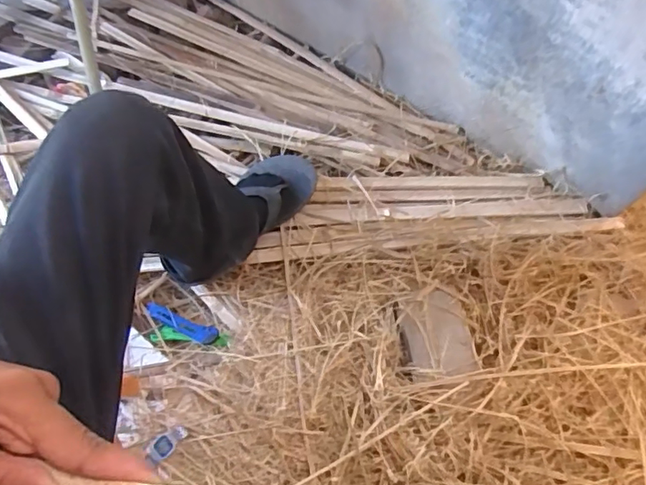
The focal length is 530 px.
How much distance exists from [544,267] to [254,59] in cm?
68.0

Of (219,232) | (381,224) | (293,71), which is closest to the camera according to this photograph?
(219,232)

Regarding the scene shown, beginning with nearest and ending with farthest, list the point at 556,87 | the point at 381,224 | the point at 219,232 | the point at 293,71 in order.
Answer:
the point at 219,232 < the point at 556,87 < the point at 381,224 < the point at 293,71

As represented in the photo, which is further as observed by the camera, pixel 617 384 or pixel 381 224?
pixel 381 224

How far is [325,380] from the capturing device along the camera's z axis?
0.83 metres

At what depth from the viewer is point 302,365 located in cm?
83.1

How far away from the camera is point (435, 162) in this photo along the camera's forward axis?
99.1cm

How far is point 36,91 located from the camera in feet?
3.32

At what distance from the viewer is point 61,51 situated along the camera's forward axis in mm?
1016

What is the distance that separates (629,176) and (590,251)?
0.13 metres

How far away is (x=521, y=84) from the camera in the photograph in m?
0.86

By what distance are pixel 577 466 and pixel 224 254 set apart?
57.1cm

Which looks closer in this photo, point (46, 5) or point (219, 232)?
point (219, 232)

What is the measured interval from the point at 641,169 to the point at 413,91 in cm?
40.6

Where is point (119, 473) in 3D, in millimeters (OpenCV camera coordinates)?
(-96, 109, 248)

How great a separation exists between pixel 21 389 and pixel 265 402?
60.9cm

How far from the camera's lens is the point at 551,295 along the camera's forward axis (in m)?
0.87

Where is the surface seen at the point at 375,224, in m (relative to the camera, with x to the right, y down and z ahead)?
(0.093, -0.032, 0.934)

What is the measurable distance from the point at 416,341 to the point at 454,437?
153 mm

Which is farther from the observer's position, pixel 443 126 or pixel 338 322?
pixel 443 126

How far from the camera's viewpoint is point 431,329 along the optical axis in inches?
34.18

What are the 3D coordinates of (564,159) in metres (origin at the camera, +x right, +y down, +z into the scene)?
(0.414, -0.144, 0.924)

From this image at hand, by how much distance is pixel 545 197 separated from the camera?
3.139 ft
